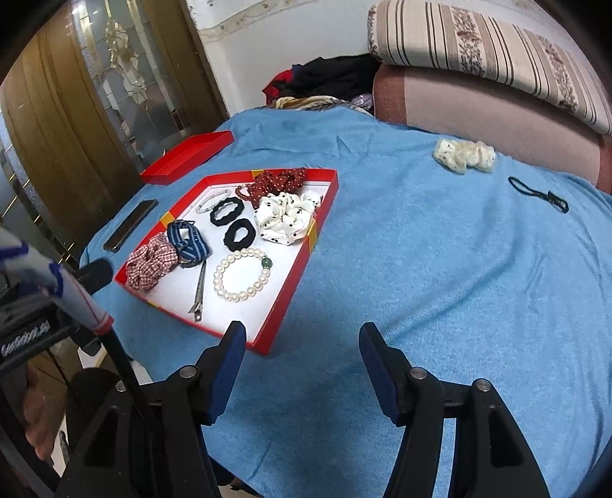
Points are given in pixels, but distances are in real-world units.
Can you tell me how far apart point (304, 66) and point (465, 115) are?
0.581 m

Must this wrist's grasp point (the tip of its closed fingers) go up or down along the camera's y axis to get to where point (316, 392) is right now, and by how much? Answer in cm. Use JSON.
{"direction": "down", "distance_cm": 6.4}

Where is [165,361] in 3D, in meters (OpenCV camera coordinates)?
(-0.149, 0.105, 0.209)

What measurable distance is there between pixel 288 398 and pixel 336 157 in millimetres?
392

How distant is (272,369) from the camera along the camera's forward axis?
18.6 centimetres

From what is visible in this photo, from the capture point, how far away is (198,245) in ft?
0.901

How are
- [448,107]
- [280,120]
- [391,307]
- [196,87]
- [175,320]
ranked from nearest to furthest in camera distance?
1. [391,307]
2. [175,320]
3. [448,107]
4. [280,120]
5. [196,87]

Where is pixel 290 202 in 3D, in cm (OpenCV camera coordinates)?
(-1.4, -7.6, 28.2)

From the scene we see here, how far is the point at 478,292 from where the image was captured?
18.6cm

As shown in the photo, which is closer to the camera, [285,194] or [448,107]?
[285,194]

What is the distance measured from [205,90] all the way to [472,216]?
1.268 metres

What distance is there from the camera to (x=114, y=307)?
11.09 inches

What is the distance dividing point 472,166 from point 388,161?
0.161 meters

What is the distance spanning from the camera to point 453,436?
0.113 m

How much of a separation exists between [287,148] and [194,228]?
0.946 feet

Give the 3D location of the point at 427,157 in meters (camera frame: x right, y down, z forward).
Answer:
(0.227, -0.194, 0.350)

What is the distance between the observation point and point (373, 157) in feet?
1.237

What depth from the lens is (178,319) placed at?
0.745 feet

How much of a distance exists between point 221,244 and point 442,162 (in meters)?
0.383

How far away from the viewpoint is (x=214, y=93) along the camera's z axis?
0.920 metres

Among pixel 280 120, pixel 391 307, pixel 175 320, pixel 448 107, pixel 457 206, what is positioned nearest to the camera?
pixel 391 307

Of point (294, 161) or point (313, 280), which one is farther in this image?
point (294, 161)

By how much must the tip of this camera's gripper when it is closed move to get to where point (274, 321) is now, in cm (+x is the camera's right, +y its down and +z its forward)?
(-2.5, 1.3, 7.3)

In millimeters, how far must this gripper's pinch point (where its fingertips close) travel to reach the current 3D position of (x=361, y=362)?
76

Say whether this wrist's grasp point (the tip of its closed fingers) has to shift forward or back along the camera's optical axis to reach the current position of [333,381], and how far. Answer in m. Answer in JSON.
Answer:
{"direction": "forward", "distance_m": 0.039}

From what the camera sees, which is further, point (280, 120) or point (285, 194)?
point (280, 120)

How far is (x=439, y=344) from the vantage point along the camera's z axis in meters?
0.167
